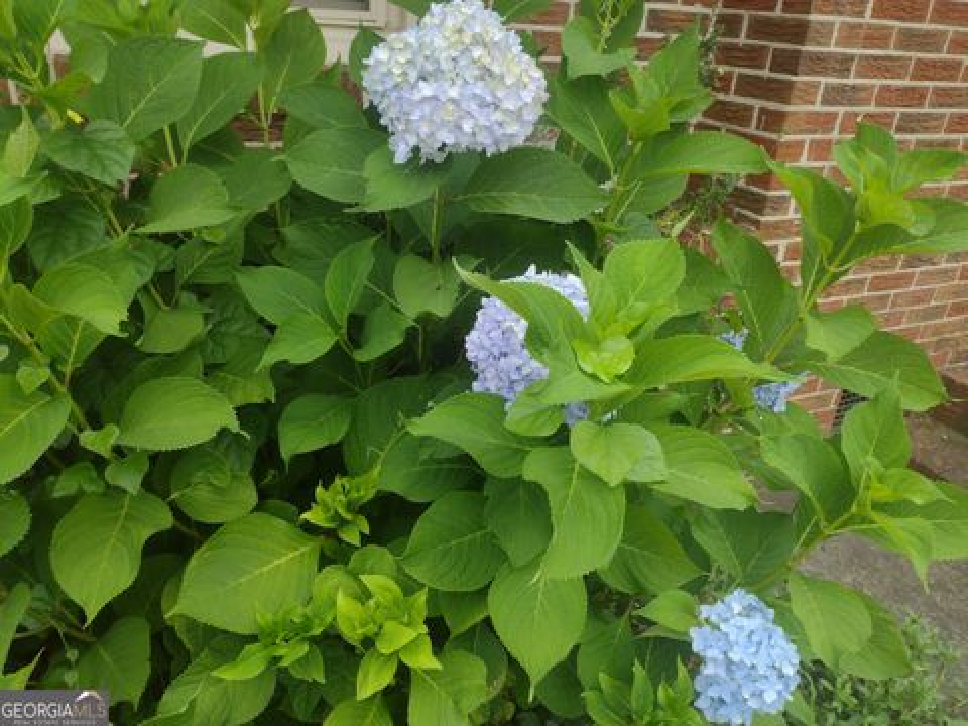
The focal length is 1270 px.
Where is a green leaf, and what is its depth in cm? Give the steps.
Pixel: (690, 361)
Endpoints: (634, 364), (781, 374)
Span in the image = sqrt((781 - 634)^2 + (374 - 364)^2) = 147 px
Actual span ≈ 13.7 cm
Depth = focal length * actual span / span in the image = 1270 * 13.7 / 147 = 118.4 cm
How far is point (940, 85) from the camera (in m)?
2.703
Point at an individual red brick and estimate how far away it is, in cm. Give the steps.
Pixel: (791, 31)
Endpoints: (747, 29), (831, 35)
Span in the image = sqrt((831 - 747)^2 + (35 - 29)^2) = 84 px
Actual span ≈ 16.4 cm
Depth = focal length * actual span / span in the image = 1270 * 16.4 / 84 = 248.0 cm
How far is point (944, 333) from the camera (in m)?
3.209
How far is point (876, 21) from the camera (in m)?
2.480
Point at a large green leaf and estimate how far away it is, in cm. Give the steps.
Pixel: (533, 186)
Endpoints: (468, 182), (603, 192)
Span in the image = sqrt((603 - 468)^2 + (192 - 182)^2) = 135 px
Actual span ≈ 15.0 cm
Depth = focal length * actual span / span in the image = 1270 * 15.0 / 135 = 141.1 cm
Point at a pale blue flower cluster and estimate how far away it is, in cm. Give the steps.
Pixel: (509, 341)
Endpoints: (487, 392), (553, 275)
Span in the image = sqrt((553 - 487)^2 + (392 - 275)^2) = 134 px
Actual span ≈ 13.4 cm
Depth = focal length * actual span / span in the image = 1270 * 13.4 / 134 = 127.0 cm
